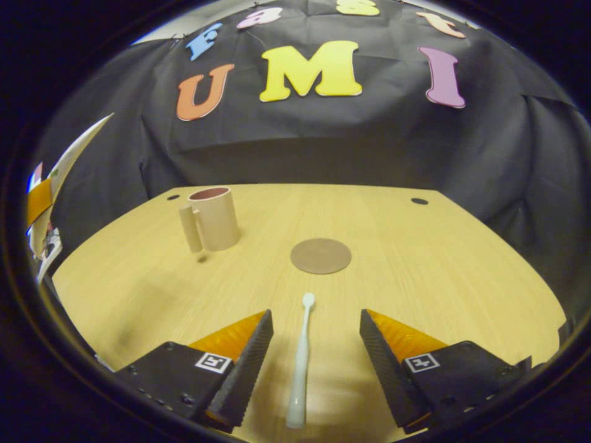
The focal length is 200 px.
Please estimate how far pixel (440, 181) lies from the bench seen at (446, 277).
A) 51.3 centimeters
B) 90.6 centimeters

A)

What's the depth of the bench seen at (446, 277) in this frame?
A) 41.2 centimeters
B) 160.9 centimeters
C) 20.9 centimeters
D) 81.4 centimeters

C)

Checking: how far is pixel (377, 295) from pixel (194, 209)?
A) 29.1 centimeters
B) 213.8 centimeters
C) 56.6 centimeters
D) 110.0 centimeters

A)

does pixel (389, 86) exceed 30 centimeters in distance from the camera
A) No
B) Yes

B)

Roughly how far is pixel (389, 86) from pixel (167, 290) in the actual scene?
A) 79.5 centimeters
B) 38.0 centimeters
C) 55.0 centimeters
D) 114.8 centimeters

A)

